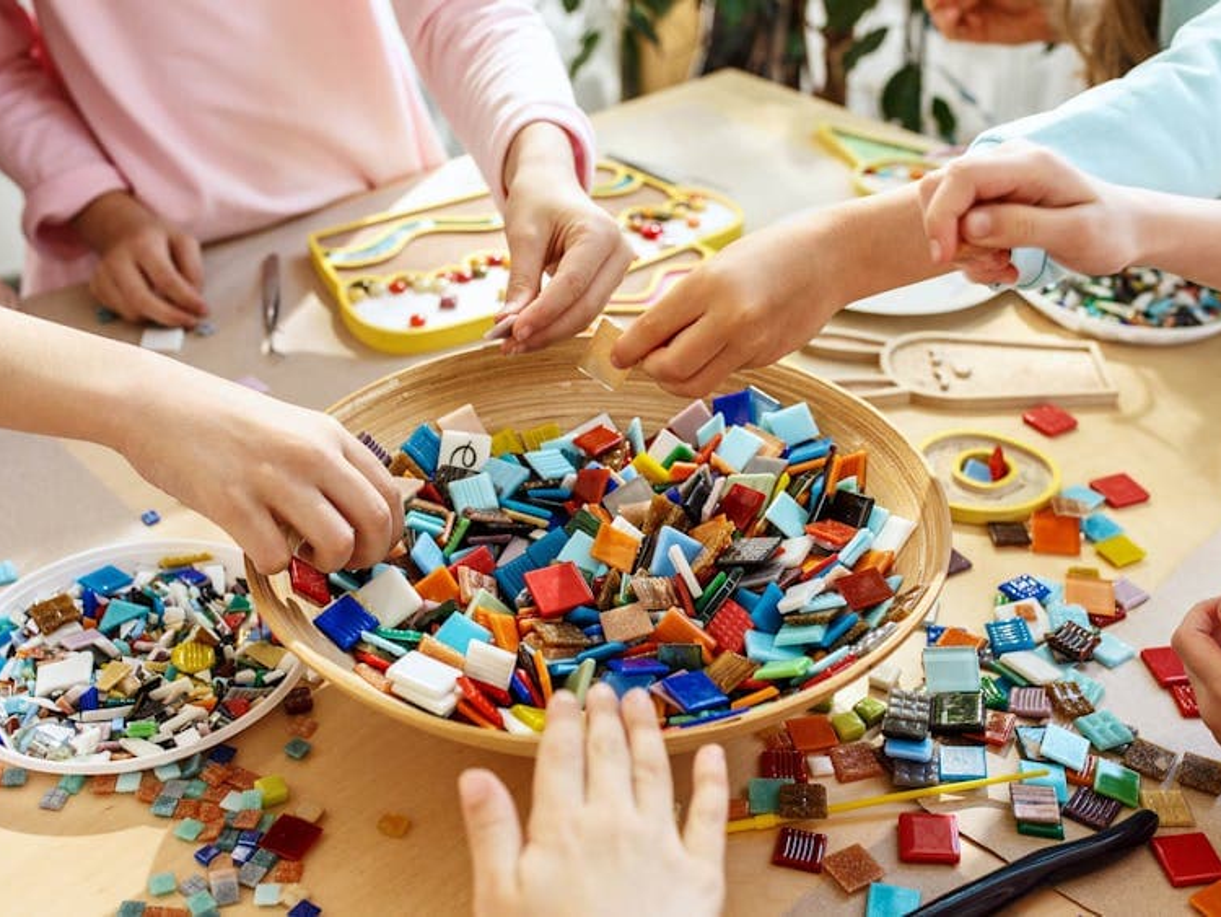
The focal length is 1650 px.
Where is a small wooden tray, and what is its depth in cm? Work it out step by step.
Location: (972, 370)
Endpoints: (806, 347), (1115, 386)
Apparent span = sqrt((1115 - 806)^2 + (386 - 347)^2) = 311 px
Actual span: about 17.7 cm
Distance from the camera = focal length * actual span / apparent span = 1650 * 17.7 / 311 = 93.9 cm
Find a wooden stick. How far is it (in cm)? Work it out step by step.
Location: (881, 800)
Endpoints: (728, 829), (1047, 771)
Apparent span = sqrt((1047 - 728)^2 + (829 - 771)^2) = 324 px
Actual span: about 13.3 cm
Distance from the camera = focal length * actual span / apparent span = 1650 * 13.3 / 324 = 67.7 cm
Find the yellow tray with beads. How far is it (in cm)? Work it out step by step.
Location: (472, 264)
Endpoints: (326, 287), (743, 215)
Apparent span = sqrt((743 - 326)^2 + (287 - 215)^2) = 423 px
Actual span: about 26.7 cm
Distance from the camera = focal length * actual span / apparent span = 1650 * 26.7 / 423 = 104.1 cm
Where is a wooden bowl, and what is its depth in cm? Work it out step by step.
Location: (570, 408)
Endpoints: (248, 569), (946, 500)
Apparent span = sqrt((946 - 248)^2 + (569 - 500)^2) = 701 px
Actual span: about 35.0 cm
Distance from the camera = focal length * actual span / apparent span = 1650 * 35.0 / 701 = 82.4 cm
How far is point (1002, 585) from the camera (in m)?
0.791
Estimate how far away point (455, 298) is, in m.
1.001
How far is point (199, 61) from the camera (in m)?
1.083
